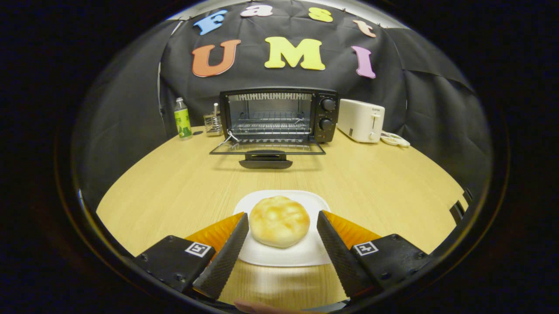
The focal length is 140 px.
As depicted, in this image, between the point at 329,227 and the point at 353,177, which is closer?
the point at 329,227

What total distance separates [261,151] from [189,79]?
0.791 metres

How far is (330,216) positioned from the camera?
0.427 ft

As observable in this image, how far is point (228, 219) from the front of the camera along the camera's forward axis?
4.99 inches

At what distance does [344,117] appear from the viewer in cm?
51.9

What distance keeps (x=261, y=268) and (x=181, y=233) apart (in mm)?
129

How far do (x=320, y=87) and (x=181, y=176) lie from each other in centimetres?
78.8

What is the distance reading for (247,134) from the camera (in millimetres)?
426

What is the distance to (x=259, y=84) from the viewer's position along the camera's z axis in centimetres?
64.5

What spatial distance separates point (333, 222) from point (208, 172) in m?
0.282

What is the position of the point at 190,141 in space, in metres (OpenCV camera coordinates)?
(-0.378, -0.102, 0.494)

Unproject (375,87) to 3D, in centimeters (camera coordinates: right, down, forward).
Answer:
(61.8, -57.2, 67.1)

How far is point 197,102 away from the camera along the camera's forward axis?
646 mm

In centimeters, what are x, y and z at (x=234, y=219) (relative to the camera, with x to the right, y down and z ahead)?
(-4.9, 6.7, 13.0)

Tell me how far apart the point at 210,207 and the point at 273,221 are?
122 mm

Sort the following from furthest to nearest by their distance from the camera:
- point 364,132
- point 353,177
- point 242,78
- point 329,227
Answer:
point 242,78
point 364,132
point 353,177
point 329,227

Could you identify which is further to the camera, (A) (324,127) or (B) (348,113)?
(B) (348,113)

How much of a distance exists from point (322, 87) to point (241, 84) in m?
0.447

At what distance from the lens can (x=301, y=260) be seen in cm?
12.5

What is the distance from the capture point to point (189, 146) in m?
0.436

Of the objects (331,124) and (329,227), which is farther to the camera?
(331,124)

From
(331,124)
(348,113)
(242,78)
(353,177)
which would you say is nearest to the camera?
(353,177)

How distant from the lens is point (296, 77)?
0.643 m
